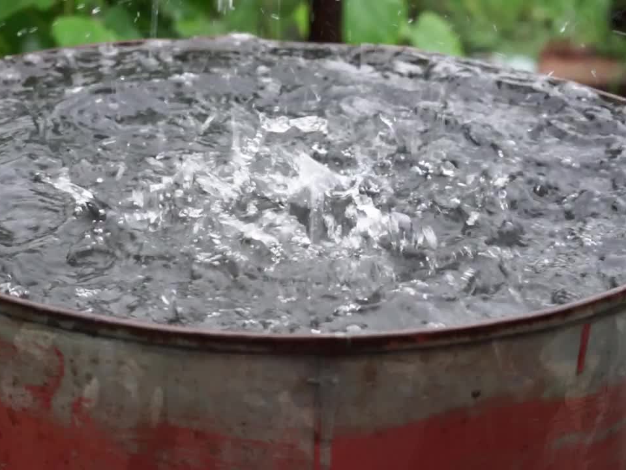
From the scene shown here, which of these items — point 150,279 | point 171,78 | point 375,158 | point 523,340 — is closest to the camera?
point 523,340

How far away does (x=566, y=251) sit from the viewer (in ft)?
4.65

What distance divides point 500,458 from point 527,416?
0.20ft

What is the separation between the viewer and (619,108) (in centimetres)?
204

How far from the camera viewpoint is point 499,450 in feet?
3.56

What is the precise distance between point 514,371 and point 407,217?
521 millimetres

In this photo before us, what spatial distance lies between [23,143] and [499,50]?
4.28 meters

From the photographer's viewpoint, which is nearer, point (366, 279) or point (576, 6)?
point (366, 279)

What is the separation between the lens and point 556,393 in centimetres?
110

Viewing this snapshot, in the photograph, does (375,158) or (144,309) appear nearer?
(144,309)

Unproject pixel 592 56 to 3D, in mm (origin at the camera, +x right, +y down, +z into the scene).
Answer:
(1718, -1098, 5595)

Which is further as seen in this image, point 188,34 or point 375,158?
point 188,34

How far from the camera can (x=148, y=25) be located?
2.85m

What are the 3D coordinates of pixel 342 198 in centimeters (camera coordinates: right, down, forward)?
(5, -7, 161)

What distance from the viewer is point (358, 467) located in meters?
1.04

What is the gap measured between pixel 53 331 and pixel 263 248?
47 centimetres

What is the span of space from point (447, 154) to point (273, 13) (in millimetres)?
1273

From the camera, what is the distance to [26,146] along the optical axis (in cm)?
175

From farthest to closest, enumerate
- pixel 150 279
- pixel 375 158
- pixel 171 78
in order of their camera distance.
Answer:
pixel 171 78, pixel 375 158, pixel 150 279

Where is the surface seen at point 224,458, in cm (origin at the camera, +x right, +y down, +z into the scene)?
(-10, 26, 102)

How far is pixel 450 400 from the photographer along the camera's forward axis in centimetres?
104

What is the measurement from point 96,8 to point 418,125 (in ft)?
4.66

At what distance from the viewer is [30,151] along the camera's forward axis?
173cm
